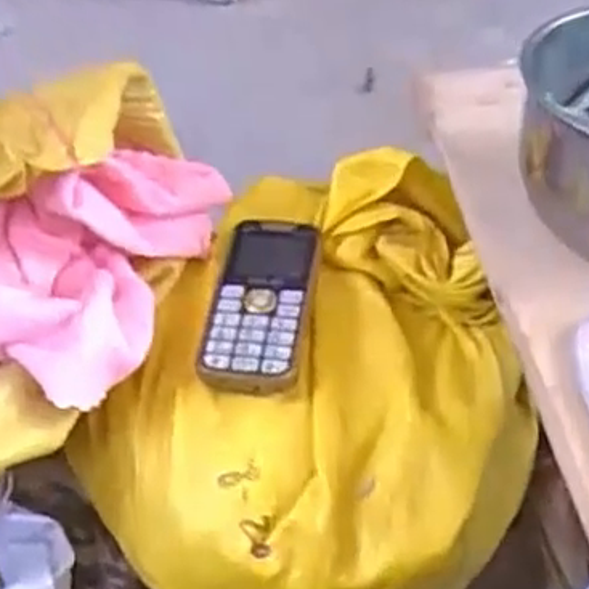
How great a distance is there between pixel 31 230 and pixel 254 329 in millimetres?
139

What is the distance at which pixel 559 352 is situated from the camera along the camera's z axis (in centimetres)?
48.6

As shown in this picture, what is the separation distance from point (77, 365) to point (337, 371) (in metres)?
0.153

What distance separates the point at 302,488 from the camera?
1.707 feet

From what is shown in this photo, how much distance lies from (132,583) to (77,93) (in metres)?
0.294

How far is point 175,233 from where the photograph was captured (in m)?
0.621

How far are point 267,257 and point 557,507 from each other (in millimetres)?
239

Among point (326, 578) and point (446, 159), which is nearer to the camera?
point (326, 578)

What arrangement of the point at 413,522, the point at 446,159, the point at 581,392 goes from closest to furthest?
the point at 581,392, the point at 413,522, the point at 446,159

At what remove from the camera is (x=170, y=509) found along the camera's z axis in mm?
523

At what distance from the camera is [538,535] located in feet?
1.994

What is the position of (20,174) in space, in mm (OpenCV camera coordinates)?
(-142, -62, 515)

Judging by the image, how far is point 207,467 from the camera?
525 mm

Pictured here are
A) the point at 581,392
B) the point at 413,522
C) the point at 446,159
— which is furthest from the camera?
the point at 446,159

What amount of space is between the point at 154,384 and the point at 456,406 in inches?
6.82

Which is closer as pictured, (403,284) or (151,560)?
(151,560)

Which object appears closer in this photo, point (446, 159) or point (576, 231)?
point (576, 231)

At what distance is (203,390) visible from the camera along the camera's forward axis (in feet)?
1.786

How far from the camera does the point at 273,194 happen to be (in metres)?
0.675

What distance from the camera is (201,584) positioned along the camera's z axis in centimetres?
53.3

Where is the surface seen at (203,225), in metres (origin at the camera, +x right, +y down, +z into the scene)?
(-0.058, -0.044, 0.632)

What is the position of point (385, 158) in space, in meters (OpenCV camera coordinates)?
(0.058, -0.086, 0.620)

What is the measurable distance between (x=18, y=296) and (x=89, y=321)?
4.1cm
